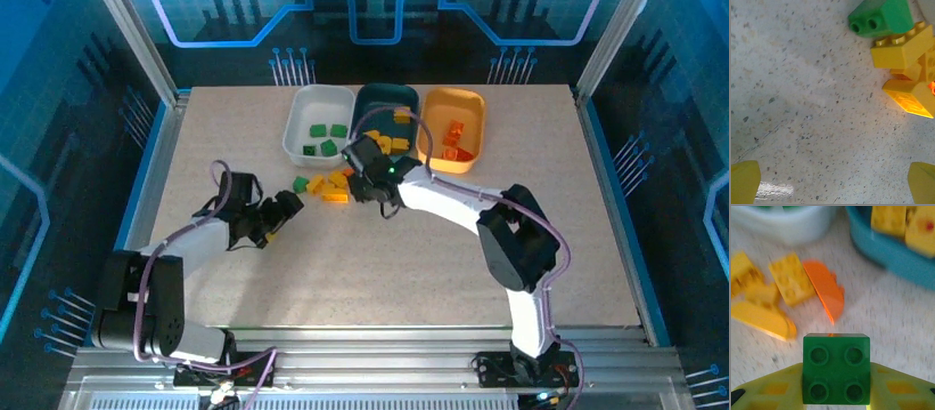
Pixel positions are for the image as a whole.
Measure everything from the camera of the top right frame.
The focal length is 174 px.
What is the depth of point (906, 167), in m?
0.24
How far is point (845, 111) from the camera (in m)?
0.15
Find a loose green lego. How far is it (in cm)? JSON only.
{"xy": [882, 17], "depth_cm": 11.2}
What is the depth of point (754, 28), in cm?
9.6
